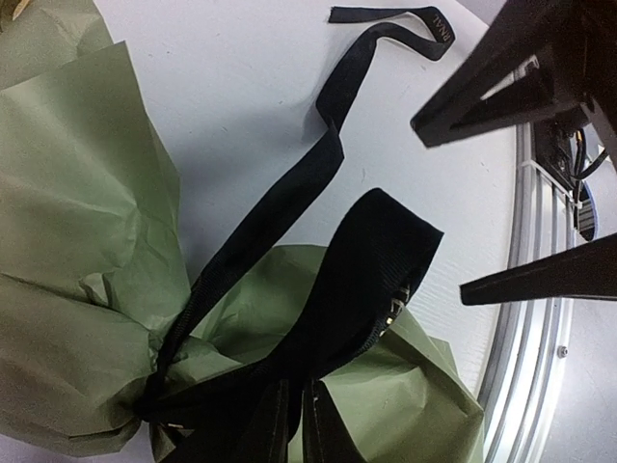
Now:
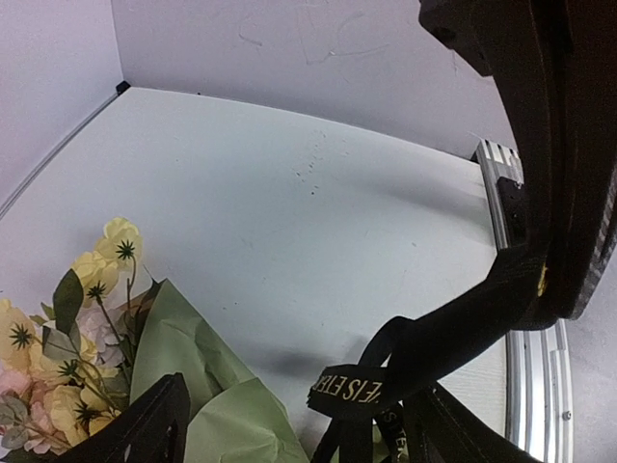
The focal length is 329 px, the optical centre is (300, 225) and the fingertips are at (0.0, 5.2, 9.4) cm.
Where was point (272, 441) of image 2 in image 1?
[128, 212]
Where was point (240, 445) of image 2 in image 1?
[55, 185]
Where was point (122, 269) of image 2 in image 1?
out of view
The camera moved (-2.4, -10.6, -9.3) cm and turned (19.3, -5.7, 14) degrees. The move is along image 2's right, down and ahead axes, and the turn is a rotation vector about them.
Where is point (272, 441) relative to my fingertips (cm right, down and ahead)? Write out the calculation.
Same point in image 1: (128, 212)
Lens distortion: significant, but it mostly cancels in the depth
Corrected for the turn = (128, 212) rotated by (-19.3, 5.7, -14) degrees = (174, 363)
Shift in x = 174 - 272 = -98 px
Pixels from centre = 174 - 300 = -126 px
Depth = (focal length × move right - pixels from centre × move ahead) / shift = (329 × (-2.4) - (-126) × (-9.3)) / (-98) = (-789.6 - 1171.8) / (-98) = -1961.4 / (-98) = 20.0 cm
Right of the camera ≈ -2.0 cm
Down from the camera ≈ 15.4 cm
From the fingertips = (right, down, depth) - fingertips = (-2.0, 15.4, 20.0) - (0.0, 5.2, 9.4) = (-2.0, 10.2, 10.6) cm
Between the fingers? no
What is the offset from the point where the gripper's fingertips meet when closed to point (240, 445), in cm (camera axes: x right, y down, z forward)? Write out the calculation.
Same point in image 1: (55, 185)
Lens distortion: too large to triangulate
Depth by eye ≈ 17.0 cm
Right of the camera ≈ -3.7 cm
Down from the camera ≈ 13.6 cm
From the fingertips = (right, down, depth) - fingertips = (-3.7, 13.6, 17.0) - (0.0, 5.2, 9.4) = (-3.7, 8.4, 7.6) cm
Between the fingers? no
